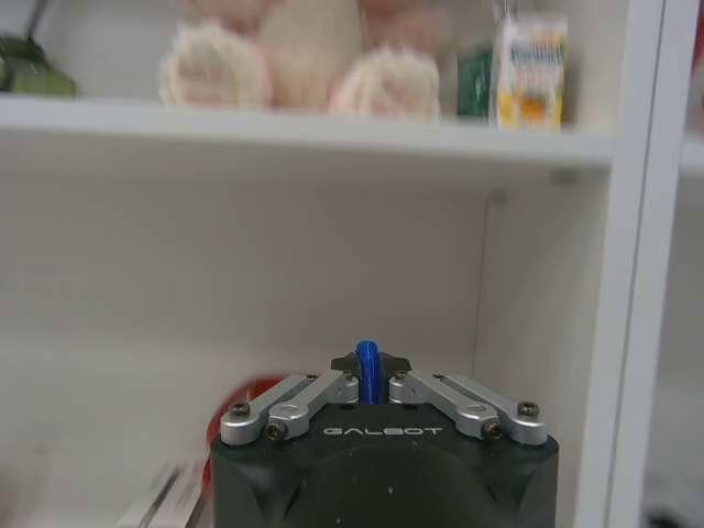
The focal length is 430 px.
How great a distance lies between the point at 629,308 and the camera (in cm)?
24.5

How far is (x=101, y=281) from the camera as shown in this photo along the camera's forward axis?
49.2cm

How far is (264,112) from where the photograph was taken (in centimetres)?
24.2

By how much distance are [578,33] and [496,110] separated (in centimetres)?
7.7

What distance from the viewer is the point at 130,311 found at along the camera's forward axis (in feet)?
1.62

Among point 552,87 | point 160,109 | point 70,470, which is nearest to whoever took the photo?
point 160,109

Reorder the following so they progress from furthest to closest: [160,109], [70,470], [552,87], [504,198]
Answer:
[70,470], [504,198], [552,87], [160,109]

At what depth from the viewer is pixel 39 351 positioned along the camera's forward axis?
498 millimetres

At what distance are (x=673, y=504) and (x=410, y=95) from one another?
1.622ft

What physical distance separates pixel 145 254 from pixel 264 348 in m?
0.17

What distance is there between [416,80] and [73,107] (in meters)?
0.21

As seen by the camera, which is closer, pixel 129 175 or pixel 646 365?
pixel 646 365

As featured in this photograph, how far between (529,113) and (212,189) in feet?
1.11

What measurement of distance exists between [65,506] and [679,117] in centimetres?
58.0

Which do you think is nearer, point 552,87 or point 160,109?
point 160,109

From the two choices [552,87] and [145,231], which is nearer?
[552,87]

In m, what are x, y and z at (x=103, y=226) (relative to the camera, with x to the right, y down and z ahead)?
(-0.277, -0.047, 0.488)

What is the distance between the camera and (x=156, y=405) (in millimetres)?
498

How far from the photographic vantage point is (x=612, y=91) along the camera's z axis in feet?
0.81

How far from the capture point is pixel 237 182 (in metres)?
0.46

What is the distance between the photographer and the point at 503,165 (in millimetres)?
266

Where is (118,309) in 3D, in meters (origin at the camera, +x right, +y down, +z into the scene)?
(-0.263, 0.049, 0.493)

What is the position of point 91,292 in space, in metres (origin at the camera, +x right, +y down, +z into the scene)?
(-0.294, 0.028, 0.493)
